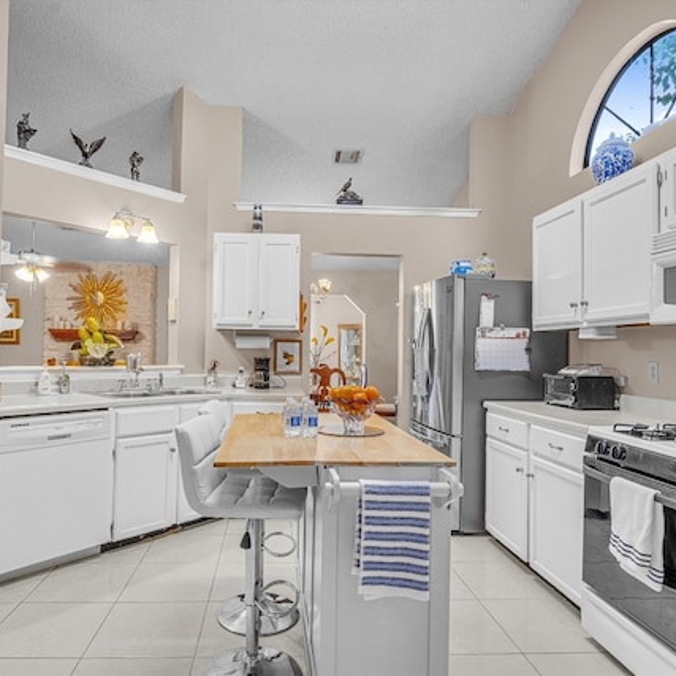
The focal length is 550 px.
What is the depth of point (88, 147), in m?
4.19
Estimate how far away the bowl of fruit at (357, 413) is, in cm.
222.5
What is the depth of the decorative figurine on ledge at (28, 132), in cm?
391.7
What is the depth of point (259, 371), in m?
4.85
